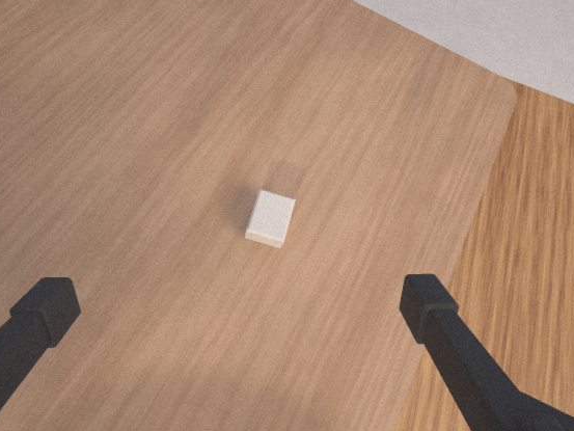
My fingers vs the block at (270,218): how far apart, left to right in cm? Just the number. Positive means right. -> +1.0
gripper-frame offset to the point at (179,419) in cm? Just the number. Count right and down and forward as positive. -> -3.0, +7.7, +1.2
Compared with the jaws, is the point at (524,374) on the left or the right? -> right
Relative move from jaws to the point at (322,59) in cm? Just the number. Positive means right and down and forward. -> +4.6, -6.8, +16.5
